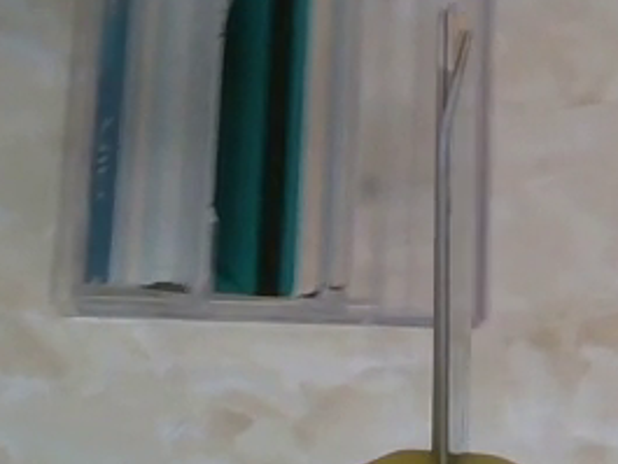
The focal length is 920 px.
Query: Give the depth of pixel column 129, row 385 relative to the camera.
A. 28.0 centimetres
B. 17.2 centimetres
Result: A
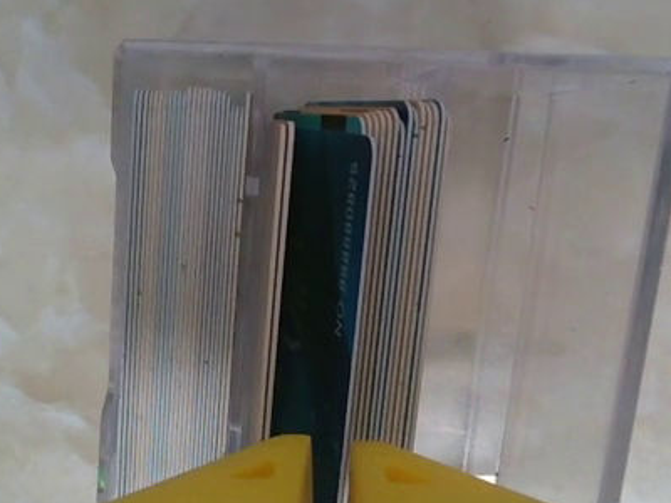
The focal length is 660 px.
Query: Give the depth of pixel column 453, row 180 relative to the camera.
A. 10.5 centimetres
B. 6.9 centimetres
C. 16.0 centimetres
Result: C
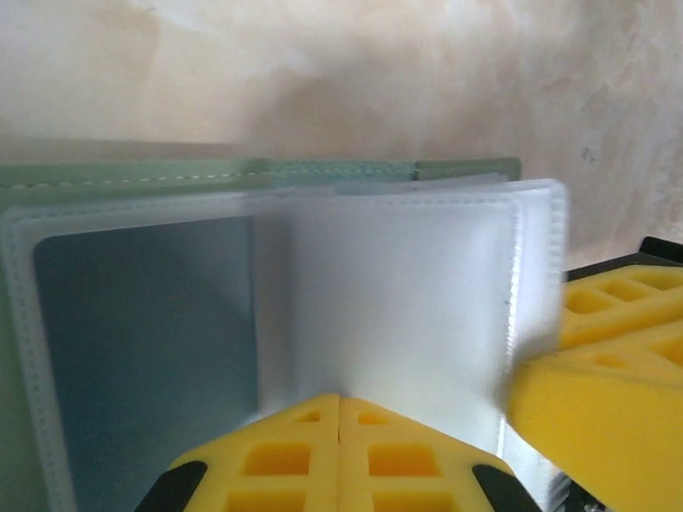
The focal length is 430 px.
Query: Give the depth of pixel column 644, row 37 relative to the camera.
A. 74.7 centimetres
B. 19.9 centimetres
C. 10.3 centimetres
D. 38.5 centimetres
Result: B
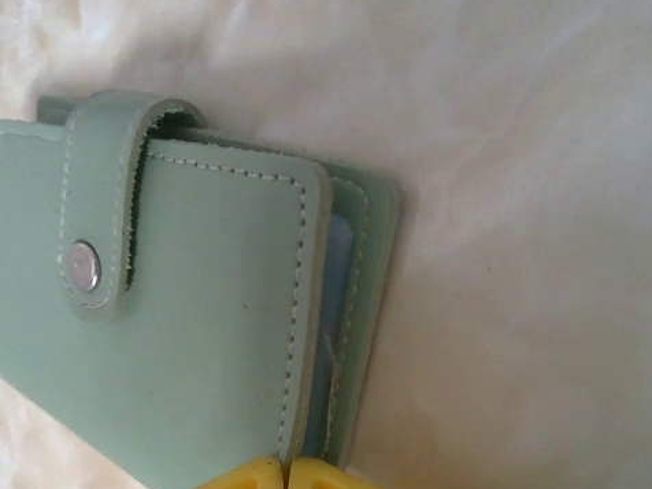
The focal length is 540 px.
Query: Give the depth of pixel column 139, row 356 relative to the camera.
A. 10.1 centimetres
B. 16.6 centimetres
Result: A
